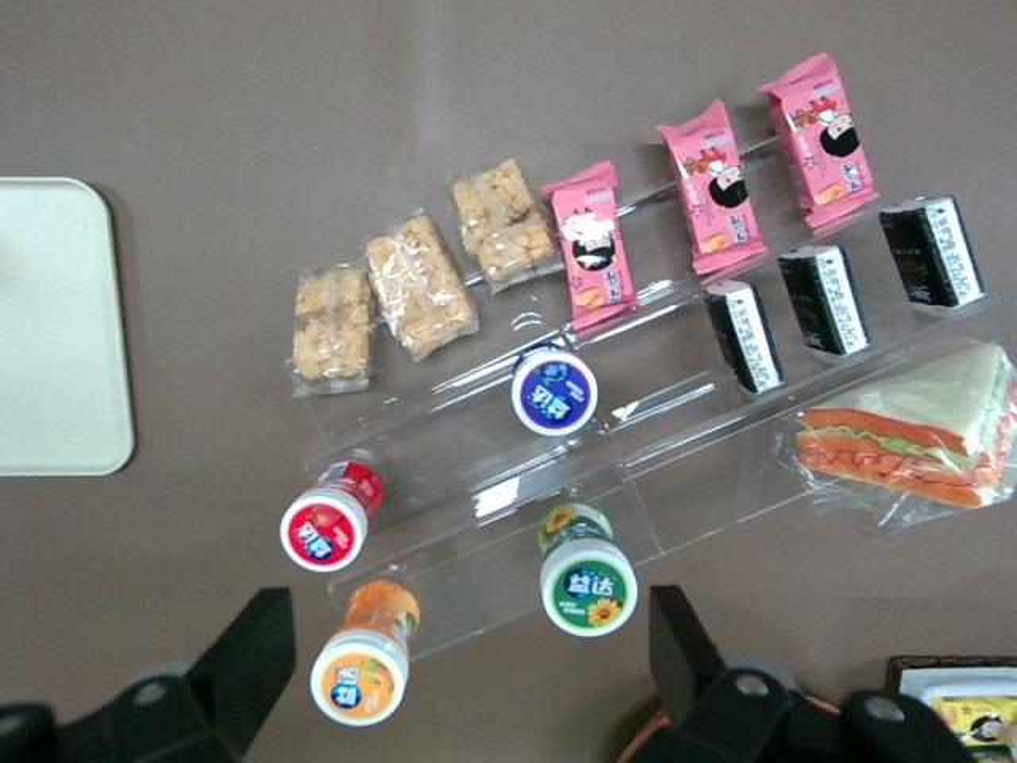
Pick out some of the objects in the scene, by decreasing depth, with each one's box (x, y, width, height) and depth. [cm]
1. clear acrylic display stand: [307, 140, 707, 518]; 57.7 cm
2. white tray: [0, 178, 133, 297]; 56.1 cm
3. pink snack package: [542, 161, 95, 170]; 47.6 cm
4. pink snack package: [656, 99, 110, 176]; 47.2 cm
5. pink snack package: [758, 52, 121, 175]; 47.1 cm
6. orange bottle: [310, 580, 110, 146]; 35.6 cm
7. wrapped sandwich: [796, 343, 221, 166]; 32.4 cm

